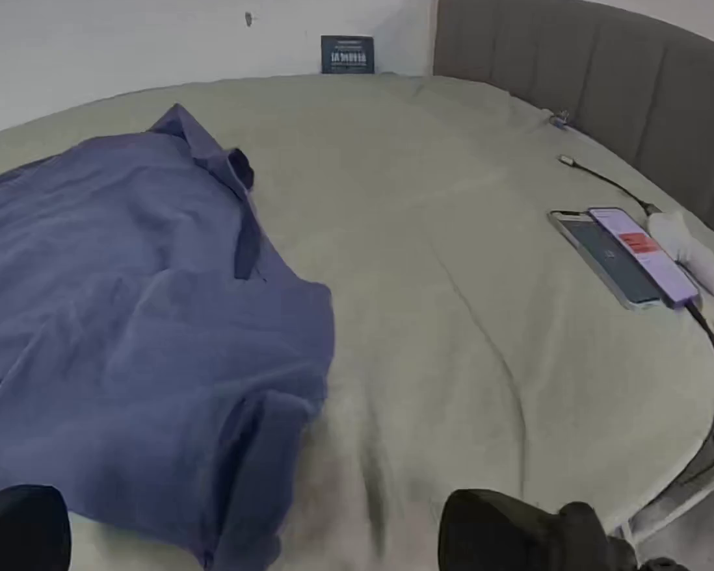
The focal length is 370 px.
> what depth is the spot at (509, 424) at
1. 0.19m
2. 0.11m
1
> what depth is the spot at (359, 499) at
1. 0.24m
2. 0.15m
2
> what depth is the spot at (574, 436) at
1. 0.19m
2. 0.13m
1
